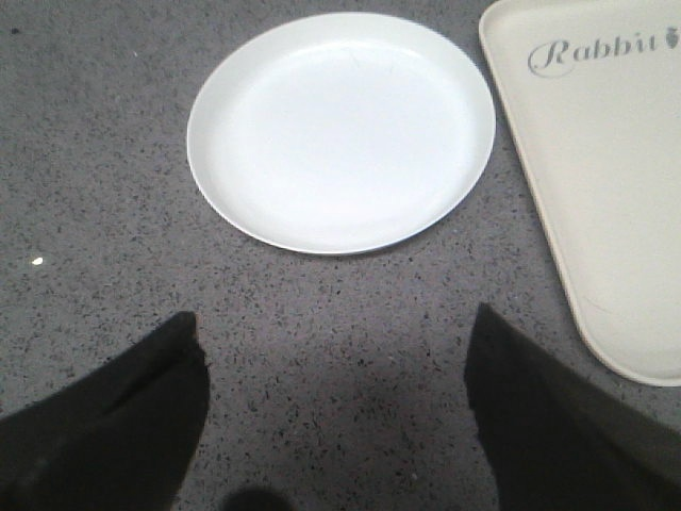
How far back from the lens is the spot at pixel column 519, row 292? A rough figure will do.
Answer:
Roughly 27 cm.
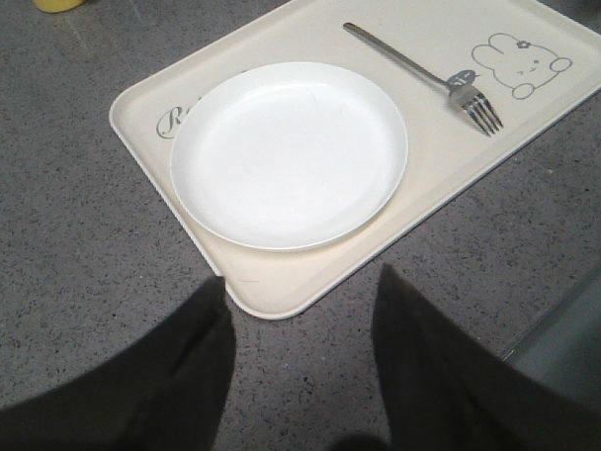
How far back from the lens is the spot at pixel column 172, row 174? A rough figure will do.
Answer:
Roughly 37 cm.
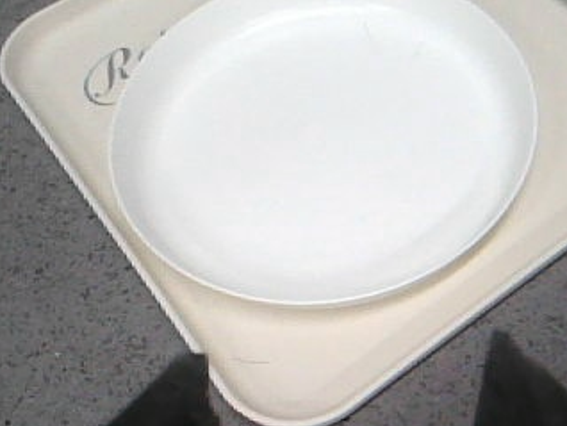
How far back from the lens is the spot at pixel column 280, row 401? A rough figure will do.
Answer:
Roughly 32 cm.
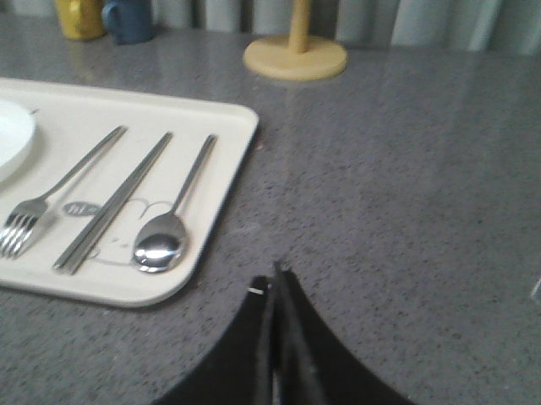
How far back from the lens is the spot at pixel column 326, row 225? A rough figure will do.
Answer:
Roughly 33 cm.
